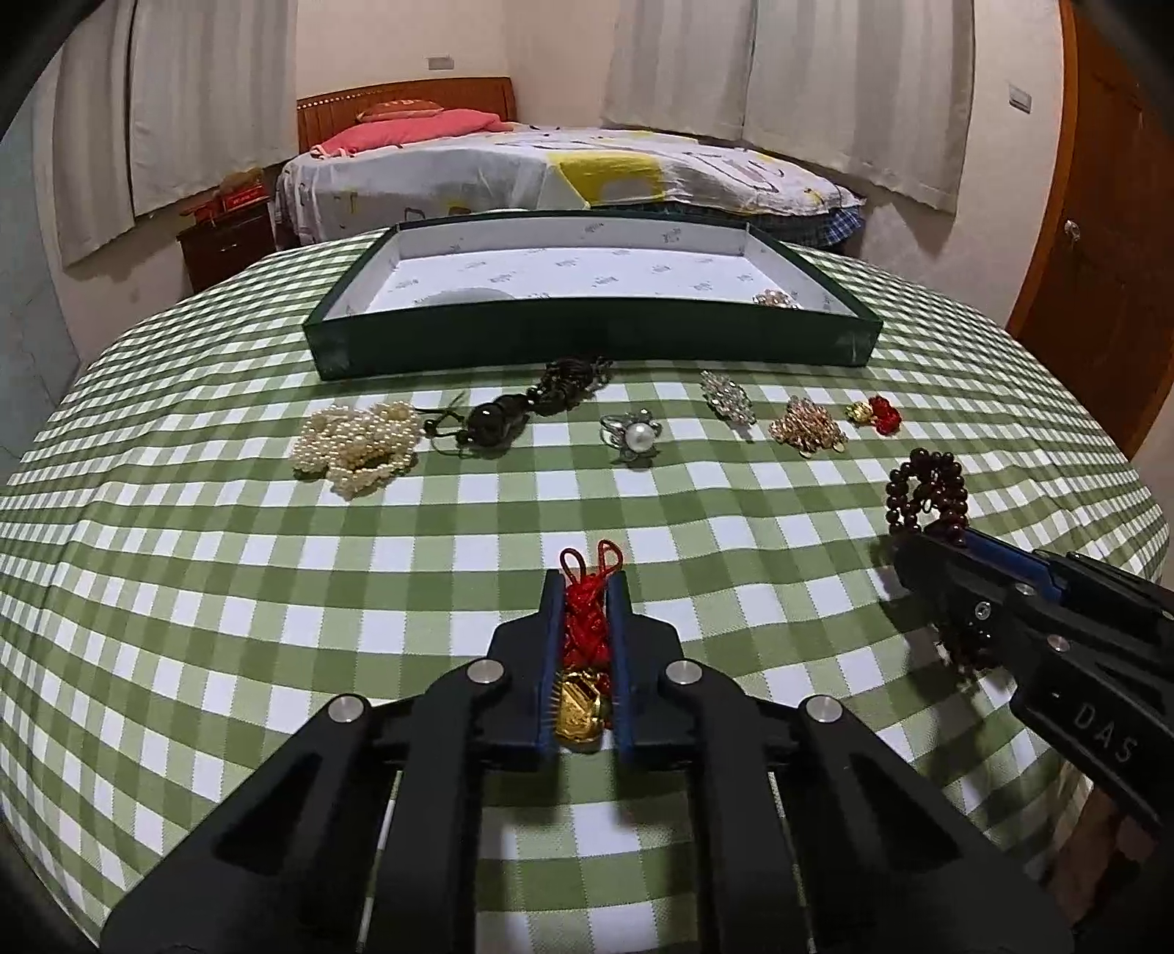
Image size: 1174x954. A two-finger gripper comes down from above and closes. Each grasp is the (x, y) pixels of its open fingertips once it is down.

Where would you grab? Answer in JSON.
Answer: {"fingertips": [[355, 402], [360, 510]]}

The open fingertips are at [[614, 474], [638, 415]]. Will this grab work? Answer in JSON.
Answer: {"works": true}

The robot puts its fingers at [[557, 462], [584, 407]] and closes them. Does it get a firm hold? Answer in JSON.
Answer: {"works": false, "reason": "misses"}

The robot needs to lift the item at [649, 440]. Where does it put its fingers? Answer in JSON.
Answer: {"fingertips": [[558, 440], [703, 450]]}

